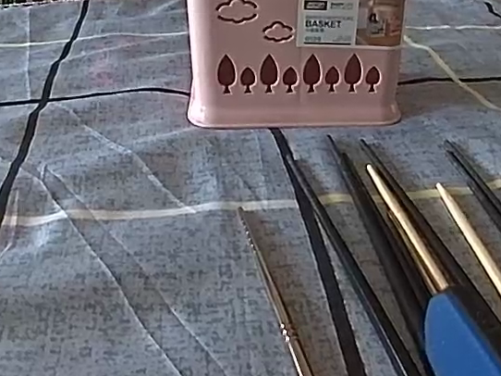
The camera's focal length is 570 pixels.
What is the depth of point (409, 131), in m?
0.361
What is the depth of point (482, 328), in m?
0.089
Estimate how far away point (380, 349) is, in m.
0.205
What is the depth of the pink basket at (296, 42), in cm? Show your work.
Real size ≈ 14.1 cm
Opposite edges: (188, 16), (405, 13)
Apparent size = sqrt((405 - 188)^2 + (16 - 13)^2) = 217 px
Depth = focal length * real size / apparent size = 570 * 14.1 / 217 = 37.0 cm
